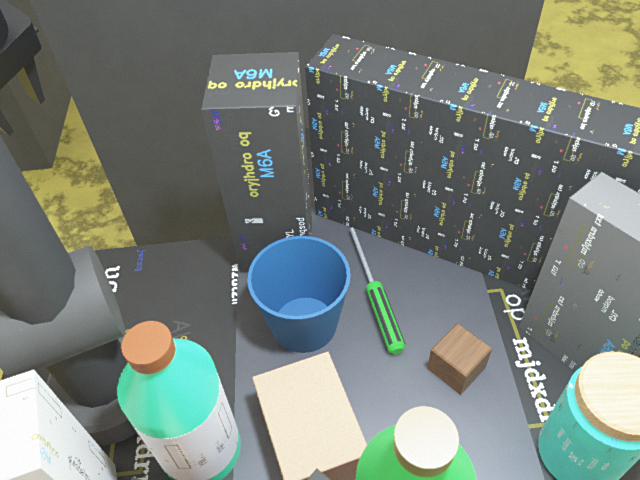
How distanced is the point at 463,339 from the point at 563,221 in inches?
5.21

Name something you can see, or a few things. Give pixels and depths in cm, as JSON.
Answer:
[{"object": "box", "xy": [310, 420], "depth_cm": 46.3}]

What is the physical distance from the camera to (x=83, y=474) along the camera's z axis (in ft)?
1.318

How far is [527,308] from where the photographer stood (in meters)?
0.535

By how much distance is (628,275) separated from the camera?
423 mm

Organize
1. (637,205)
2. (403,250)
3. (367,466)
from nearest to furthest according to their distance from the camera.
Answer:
(367,466)
(637,205)
(403,250)

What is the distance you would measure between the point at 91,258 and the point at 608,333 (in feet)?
1.278

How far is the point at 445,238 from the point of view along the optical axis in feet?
1.931

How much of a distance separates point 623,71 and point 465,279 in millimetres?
1661

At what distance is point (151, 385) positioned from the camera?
0.377m

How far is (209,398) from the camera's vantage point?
0.400 m

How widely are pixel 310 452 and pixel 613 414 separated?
0.209m

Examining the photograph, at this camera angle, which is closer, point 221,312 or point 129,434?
point 129,434

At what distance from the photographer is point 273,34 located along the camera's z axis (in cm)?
79.7

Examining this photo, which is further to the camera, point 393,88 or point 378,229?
point 378,229

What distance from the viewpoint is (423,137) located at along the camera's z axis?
1.674ft

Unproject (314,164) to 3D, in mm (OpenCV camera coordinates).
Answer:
(-5, -75, 600)

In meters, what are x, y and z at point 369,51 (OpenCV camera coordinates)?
(0.043, -0.163, 0.525)
